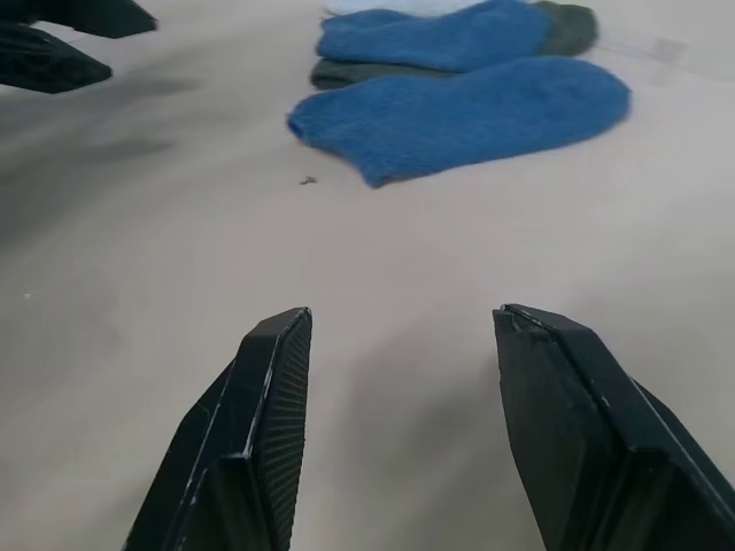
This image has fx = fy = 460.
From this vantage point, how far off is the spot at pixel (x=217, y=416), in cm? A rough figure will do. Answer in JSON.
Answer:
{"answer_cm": 6}
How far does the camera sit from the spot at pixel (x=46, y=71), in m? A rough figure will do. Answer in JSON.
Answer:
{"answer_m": 0.24}
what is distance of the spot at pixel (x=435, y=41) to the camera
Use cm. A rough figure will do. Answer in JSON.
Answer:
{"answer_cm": 30}
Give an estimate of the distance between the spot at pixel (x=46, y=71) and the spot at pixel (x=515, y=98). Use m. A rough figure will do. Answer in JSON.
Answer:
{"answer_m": 0.25}
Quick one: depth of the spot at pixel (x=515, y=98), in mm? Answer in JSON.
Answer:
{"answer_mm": 236}
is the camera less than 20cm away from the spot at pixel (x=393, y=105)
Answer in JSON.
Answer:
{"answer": false}
